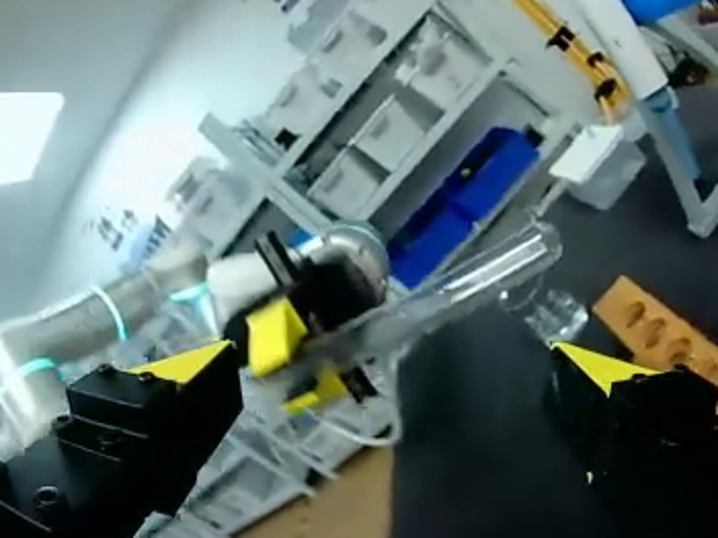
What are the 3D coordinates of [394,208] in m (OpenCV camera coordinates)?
(0.203, -0.344, 2.442)

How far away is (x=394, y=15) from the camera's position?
1650 mm

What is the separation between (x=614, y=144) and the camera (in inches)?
19.22

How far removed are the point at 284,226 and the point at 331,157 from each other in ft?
1.577

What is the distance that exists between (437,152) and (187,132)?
60.11 inches

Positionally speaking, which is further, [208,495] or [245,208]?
[208,495]

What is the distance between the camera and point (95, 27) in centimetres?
171.8

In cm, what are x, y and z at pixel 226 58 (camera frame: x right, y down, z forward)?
(-81.3, -121.2, 227.0)

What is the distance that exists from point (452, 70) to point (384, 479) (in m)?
1.951

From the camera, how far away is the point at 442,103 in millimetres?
1734

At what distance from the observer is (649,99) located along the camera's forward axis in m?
0.243

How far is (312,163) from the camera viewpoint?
2.308 metres

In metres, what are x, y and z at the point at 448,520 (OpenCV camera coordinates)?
(0.083, 0.260, 0.382)

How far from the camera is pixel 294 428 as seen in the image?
2617 mm

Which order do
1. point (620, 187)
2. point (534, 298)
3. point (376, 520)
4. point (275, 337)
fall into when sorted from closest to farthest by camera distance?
point (275, 337), point (534, 298), point (620, 187), point (376, 520)

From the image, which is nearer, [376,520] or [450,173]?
[376,520]

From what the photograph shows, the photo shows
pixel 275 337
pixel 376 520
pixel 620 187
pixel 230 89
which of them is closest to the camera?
pixel 275 337

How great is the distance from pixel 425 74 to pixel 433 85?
0.057 metres

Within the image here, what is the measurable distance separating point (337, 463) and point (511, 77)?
246.1cm

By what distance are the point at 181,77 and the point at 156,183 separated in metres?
0.699

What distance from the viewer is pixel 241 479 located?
272.1cm

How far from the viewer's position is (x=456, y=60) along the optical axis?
165.7cm

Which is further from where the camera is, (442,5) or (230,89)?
(230,89)
